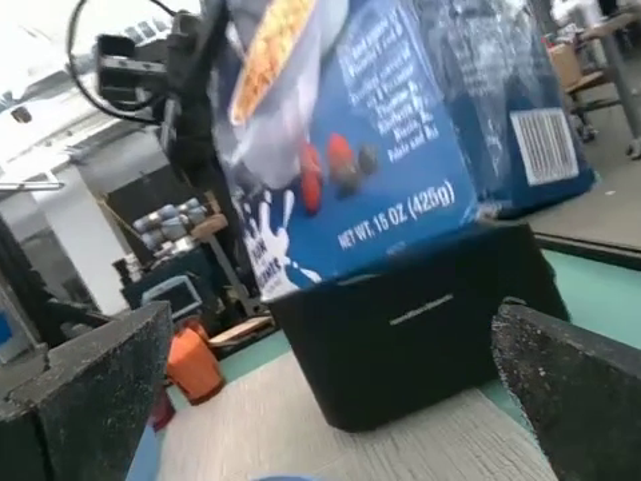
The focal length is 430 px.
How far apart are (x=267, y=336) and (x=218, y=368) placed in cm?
12.8

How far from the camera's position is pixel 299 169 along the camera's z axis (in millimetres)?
222

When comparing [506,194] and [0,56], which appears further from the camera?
[0,56]

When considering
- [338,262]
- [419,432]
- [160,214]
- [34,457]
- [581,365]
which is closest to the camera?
[34,457]

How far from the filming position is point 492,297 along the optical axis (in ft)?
1.251

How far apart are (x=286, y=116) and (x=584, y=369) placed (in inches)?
7.23

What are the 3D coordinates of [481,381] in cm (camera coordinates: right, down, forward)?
(14.4, 12.7, 39.9)

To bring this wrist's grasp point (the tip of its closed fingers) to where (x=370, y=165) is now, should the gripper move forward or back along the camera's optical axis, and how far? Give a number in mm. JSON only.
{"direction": "forward", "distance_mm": 67}

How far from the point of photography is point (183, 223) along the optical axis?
303.9 cm

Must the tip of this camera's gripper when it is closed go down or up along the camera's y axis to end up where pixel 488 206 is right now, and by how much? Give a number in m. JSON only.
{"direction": "up", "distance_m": 0.030}

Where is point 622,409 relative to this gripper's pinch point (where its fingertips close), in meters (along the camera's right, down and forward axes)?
(0.047, 0.008, -0.037)

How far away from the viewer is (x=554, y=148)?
0.497 feet

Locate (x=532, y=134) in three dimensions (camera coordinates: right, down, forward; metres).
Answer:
(0.069, -0.035, 0.148)

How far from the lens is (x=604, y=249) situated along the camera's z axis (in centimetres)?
51.1

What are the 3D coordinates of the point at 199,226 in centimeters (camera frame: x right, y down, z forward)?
(-85.3, -9.8, 296.5)

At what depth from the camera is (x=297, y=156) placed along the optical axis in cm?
22.3

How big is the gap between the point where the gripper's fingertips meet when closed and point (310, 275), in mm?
121

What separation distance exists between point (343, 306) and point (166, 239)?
2.844 metres

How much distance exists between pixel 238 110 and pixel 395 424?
12.24 inches

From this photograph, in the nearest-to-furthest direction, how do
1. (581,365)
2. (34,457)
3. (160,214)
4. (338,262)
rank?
(34,457) → (581,365) → (338,262) → (160,214)

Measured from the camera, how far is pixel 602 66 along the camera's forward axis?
320.7 centimetres

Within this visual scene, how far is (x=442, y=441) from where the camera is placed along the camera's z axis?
36.0cm

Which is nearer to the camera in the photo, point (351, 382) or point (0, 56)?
point (351, 382)

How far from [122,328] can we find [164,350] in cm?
1.9

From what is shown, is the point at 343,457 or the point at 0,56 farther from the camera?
the point at 0,56

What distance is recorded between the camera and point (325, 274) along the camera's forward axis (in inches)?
8.63

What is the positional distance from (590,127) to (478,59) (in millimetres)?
4769
